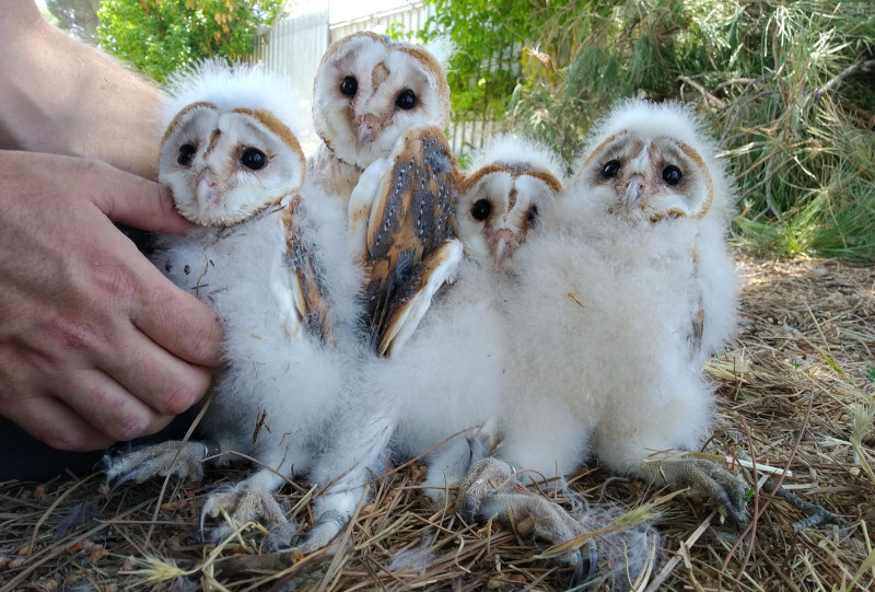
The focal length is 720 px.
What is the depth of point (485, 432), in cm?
33.7
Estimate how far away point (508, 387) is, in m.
0.340
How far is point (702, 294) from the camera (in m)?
0.341
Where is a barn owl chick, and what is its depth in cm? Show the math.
Pixel: (257, 286)
Opposite edges: (237, 66), (277, 522)
Span in the image = sqrt((277 - 237)**2 + (522 - 66)**2) = 458 px
Actual span ~ 20.0 cm
Distance from the camera = focal length * actual span / span in the image = 720 * 20.0 / 458 = 31.4 cm
